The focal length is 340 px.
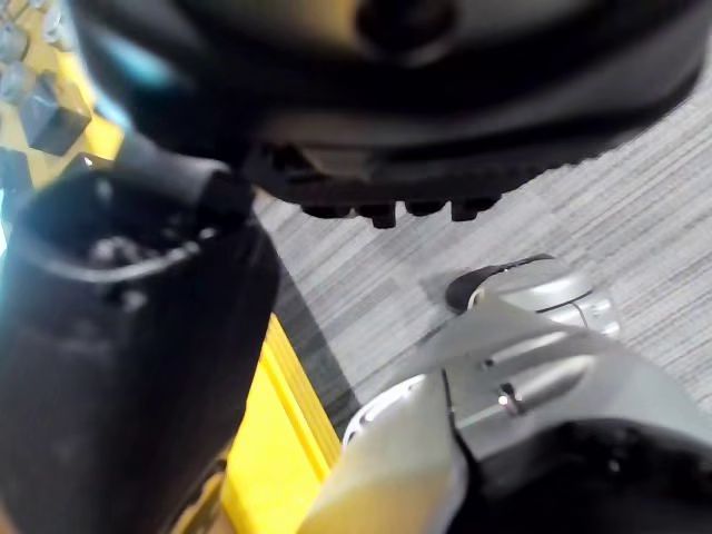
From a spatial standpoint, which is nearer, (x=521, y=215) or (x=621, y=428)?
(x=621, y=428)

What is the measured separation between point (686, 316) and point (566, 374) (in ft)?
2.03

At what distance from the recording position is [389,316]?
0.62 m

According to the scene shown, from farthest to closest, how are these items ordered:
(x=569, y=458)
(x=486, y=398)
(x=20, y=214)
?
(x=486, y=398) → (x=569, y=458) → (x=20, y=214)

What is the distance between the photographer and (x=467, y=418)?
91 mm

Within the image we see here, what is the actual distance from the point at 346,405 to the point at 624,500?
0.62 meters

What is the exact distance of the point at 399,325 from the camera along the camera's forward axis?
620 millimetres

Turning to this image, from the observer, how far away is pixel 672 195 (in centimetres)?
52.8

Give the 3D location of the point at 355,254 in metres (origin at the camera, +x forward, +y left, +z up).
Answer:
(0.653, 0.018, 0.036)

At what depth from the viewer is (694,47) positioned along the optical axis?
0.04m

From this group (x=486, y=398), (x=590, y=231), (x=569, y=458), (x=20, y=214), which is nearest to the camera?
(x=20, y=214)

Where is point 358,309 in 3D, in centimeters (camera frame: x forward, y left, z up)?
(64.7, 1.2, -7.2)

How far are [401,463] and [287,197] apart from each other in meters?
0.07

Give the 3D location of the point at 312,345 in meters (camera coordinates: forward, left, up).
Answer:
(0.673, 0.106, -0.146)

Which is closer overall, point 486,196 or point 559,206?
point 486,196

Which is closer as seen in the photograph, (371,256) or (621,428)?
(621,428)

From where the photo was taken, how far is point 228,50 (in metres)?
0.04

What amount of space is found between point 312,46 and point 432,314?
587 millimetres

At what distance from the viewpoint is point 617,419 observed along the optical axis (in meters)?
0.07

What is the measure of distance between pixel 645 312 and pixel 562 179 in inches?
9.93

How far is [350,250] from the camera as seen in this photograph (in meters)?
0.66

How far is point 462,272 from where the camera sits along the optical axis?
1.938 ft

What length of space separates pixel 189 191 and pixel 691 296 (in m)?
0.71
